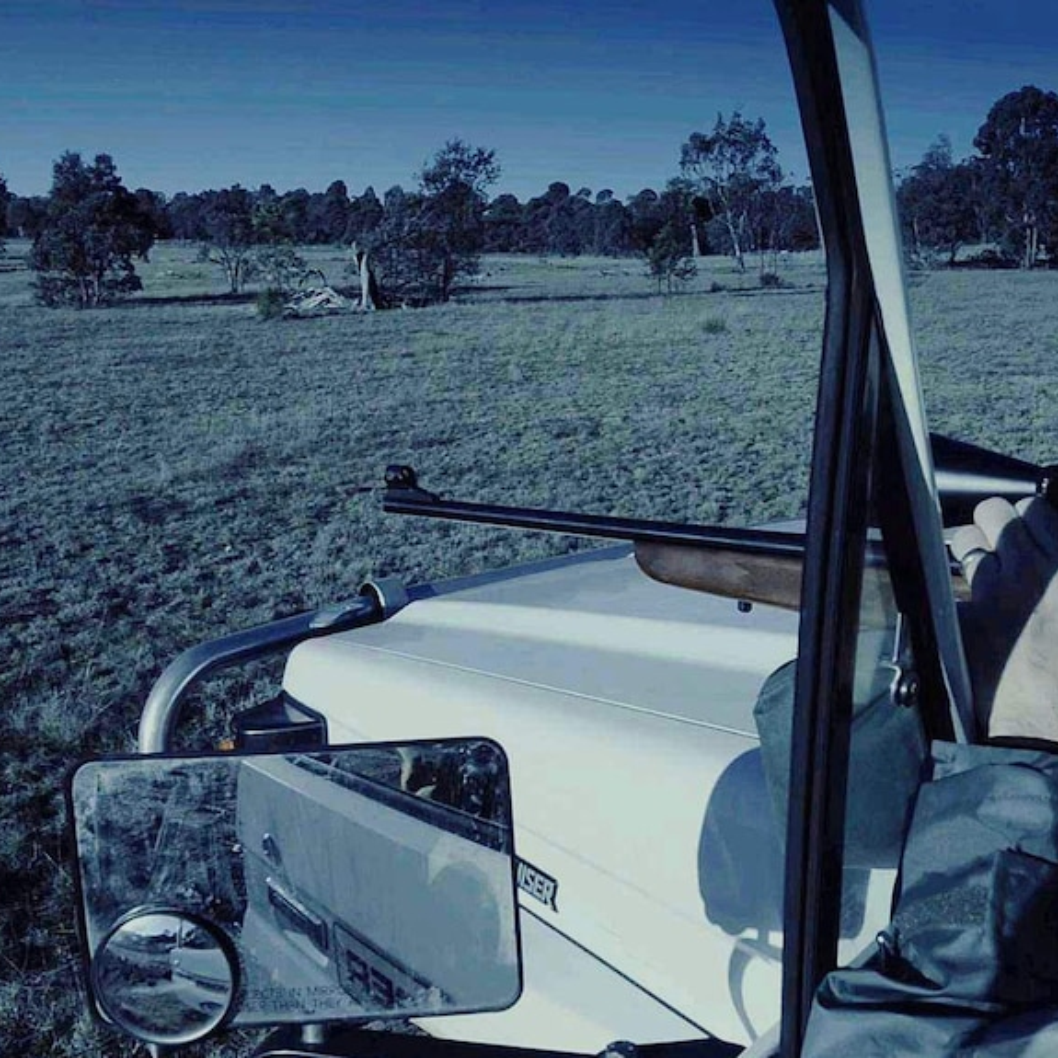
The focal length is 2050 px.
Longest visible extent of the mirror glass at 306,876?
~225 mm
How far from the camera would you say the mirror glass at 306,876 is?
~1076 mm
